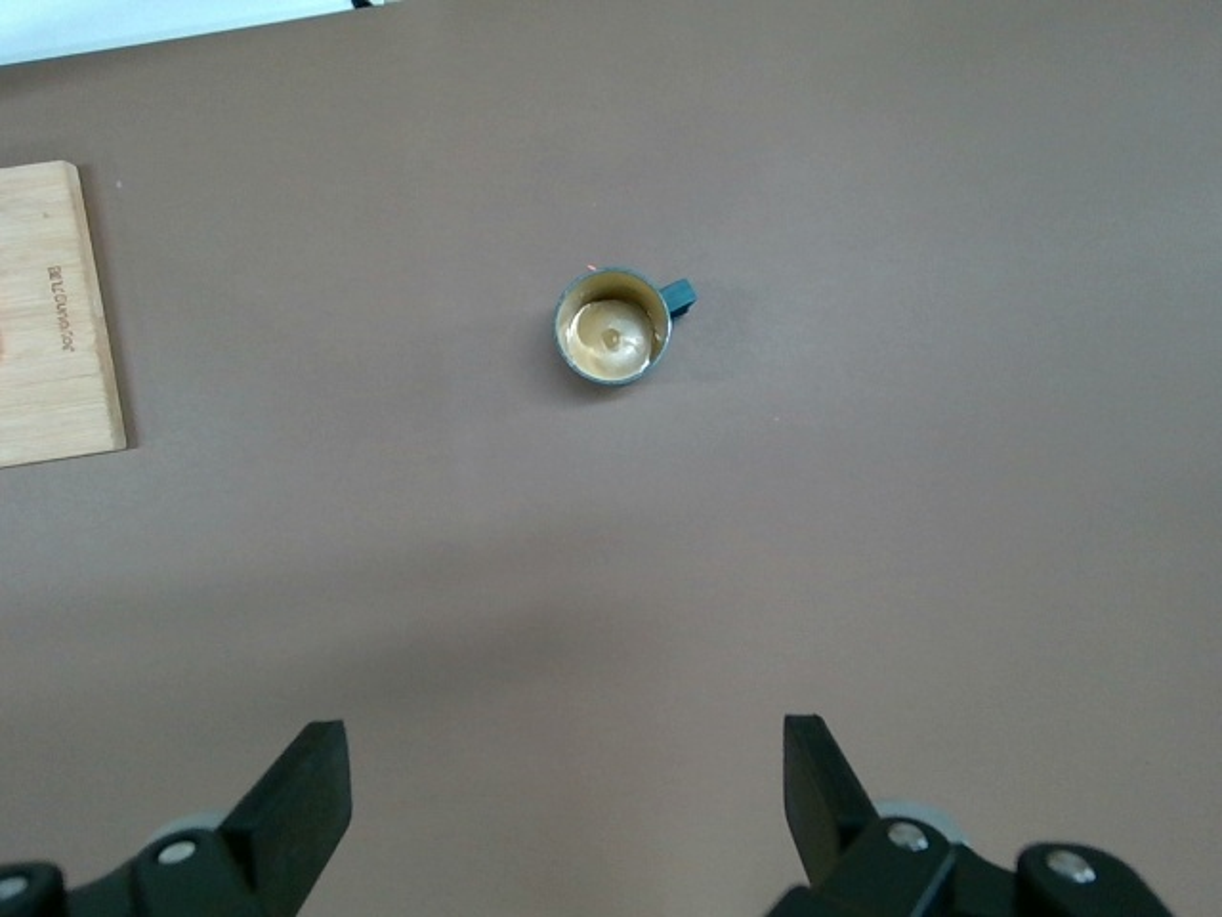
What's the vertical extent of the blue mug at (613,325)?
As it sits, the blue mug at (613,325) is 2.2 inches tall.
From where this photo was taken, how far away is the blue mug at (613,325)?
The blue mug at (613,325) lies at roughly 23.8 inches from the camera.
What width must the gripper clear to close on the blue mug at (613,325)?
The span of the blue mug at (613,325) from edge to edge is 3.5 inches.
